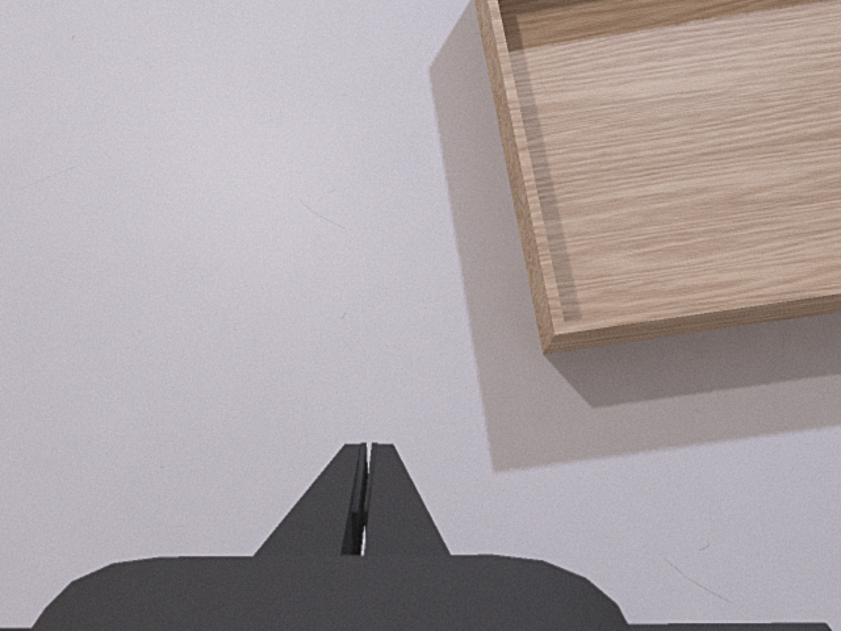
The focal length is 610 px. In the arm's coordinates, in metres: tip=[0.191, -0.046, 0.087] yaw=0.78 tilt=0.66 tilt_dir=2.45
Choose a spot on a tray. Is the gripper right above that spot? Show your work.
Tray: at (731, 158)
Going straight down, the gripper lands at: (407, 473)
Error right in the picture ≈ 0.130 m
Error up in the picture ≈ 0.122 m
Picture right, in the arm's axes = (cos(yaw), sin(yaw)) = (cos(0.78), sin(0.78)) = (0.711, 0.703)
Picture up, in the arm's axes = (-sin(yaw), cos(yaw)) = (-0.703, 0.711)
Move = error right × picture right + error up × picture up = 0.130 × (0.711, 0.703) + 0.122 × (-0.703, 0.711) = (0.007, 0.178) m
Goal = tip + move = (0.191, -0.046) + (0.007, 0.178) = (0.198, 0.132) m
Distance to move = √(0.007² + 0.178²) = 0.178 m
Lined up (within 0.02 m)? 0.178 ≥ 0.02, so no
